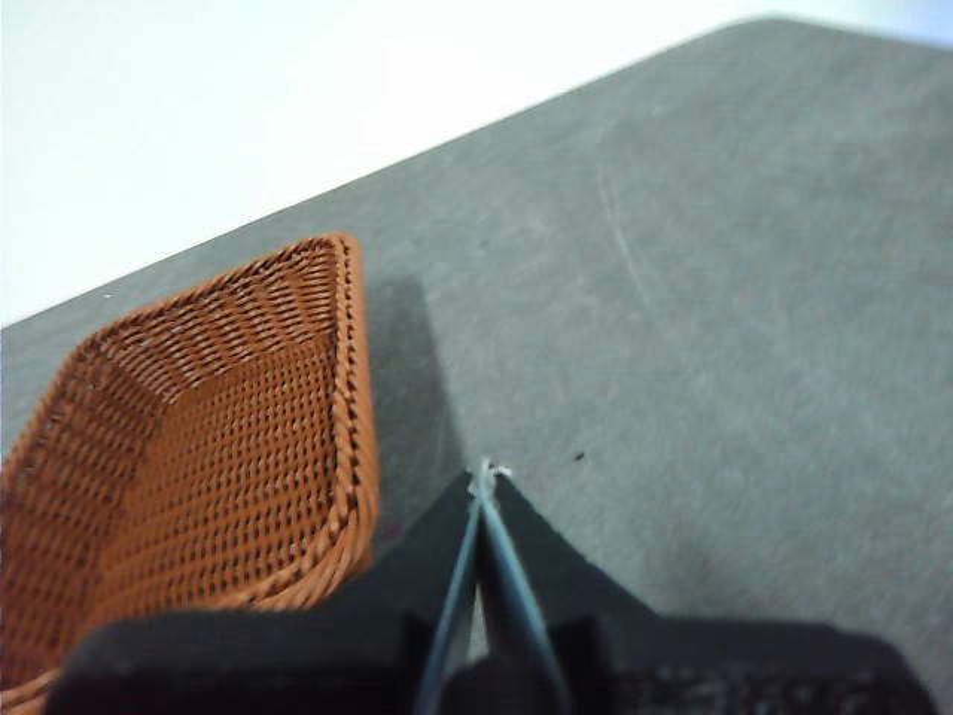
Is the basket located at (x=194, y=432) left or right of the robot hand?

My answer: left.

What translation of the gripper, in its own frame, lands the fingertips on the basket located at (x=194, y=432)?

Move the gripper 6.8 in to the left, 4.5 in down and 9.5 in forward.

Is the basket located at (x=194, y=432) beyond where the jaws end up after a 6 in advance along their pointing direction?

Yes.

